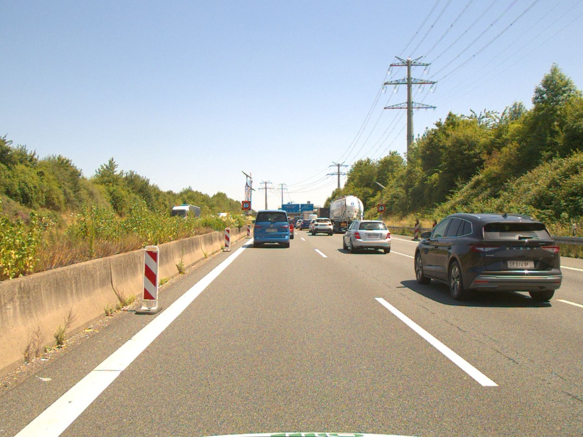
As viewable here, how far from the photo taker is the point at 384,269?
17.5m

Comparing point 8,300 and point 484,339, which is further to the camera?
point 484,339

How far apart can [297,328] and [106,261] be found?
3545 millimetres

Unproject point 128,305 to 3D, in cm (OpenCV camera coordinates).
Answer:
(-276, 140, 996)

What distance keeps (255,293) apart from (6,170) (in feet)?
187

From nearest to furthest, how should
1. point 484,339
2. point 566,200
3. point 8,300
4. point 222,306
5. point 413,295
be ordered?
point 8,300 → point 484,339 → point 222,306 → point 413,295 → point 566,200

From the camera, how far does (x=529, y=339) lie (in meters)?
7.48

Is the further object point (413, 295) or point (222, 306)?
point (413, 295)

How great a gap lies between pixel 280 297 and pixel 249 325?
299 centimetres

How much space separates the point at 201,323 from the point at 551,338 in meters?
4.69

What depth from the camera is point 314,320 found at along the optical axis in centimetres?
881

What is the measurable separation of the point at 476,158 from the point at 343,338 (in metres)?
59.8

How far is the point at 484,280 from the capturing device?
10.3 m

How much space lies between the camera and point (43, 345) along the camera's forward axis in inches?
256

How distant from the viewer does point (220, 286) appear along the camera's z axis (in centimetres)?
1302

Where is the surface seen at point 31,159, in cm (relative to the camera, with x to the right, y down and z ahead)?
(-3177, -690, 7171)

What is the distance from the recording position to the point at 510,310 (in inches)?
388

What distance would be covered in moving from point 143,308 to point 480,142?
2376 inches

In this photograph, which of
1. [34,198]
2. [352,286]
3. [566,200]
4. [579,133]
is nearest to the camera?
[352,286]

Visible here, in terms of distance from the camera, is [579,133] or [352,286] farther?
[579,133]

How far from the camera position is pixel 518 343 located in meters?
7.30

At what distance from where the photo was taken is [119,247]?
1107 centimetres

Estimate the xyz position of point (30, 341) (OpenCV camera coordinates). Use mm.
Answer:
(-2786, 1256, 6271)
